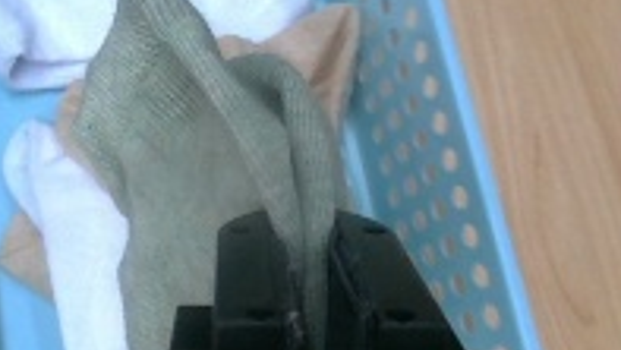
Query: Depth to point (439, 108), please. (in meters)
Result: That's 0.271 m.
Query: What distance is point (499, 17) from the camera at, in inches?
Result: About 15.3 in.
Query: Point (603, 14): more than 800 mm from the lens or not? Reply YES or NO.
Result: NO.
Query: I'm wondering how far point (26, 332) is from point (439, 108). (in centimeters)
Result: Looks like 18.6 cm.
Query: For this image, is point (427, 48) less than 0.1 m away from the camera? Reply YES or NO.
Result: NO.
